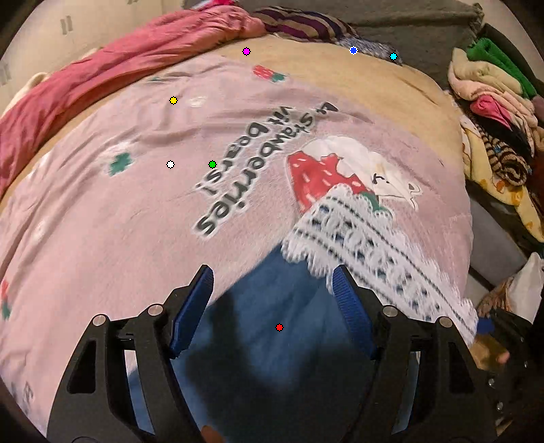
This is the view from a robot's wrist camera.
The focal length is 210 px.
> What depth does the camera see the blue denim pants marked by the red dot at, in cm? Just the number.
11.7
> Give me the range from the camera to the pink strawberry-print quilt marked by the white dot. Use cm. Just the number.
20.3
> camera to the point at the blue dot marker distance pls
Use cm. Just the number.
64.3
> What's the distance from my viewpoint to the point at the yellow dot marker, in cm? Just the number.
27.0
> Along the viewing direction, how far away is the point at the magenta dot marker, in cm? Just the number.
49.8
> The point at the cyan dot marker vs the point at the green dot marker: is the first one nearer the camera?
No.
